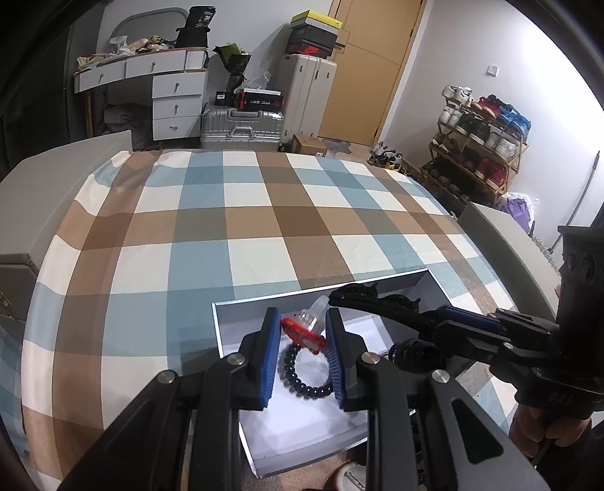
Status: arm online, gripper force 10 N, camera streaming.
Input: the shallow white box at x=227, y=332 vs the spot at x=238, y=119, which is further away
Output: the spot at x=238, y=119
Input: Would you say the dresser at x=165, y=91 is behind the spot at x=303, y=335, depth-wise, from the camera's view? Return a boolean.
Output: true
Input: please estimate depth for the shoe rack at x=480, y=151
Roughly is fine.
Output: around 1070 millimeters
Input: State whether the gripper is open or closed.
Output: The gripper is partly closed, with its jaws around an object.
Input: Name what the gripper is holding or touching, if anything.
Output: A small clear and red object
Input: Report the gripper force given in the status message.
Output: 10 N
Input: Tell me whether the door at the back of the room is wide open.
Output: No, the door at the back is not wide open.
